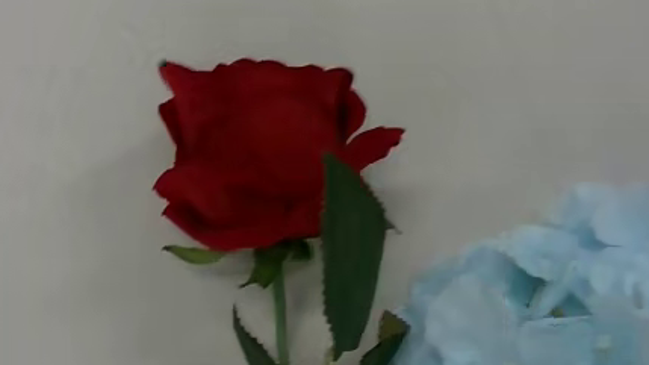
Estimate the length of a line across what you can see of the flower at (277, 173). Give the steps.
Physical span ~ 6.0 cm
Edges: (274, 242), (283, 65)
Span in the image = sqrt((283 - 274)**2 + (242 - 65)**2) = 177 px
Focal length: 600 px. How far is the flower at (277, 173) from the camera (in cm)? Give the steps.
Distance from the camera = focal length * physical span / span in the image = 600 * 6.0 / 177 = 20.3 cm
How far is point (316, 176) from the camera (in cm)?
19.7
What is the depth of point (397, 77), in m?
0.269
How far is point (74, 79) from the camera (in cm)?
23.7
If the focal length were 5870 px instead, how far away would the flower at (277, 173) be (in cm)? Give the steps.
Distance from the camera = focal length * physical span / span in the image = 5870 * 6.0 / 177 = 199.0 cm
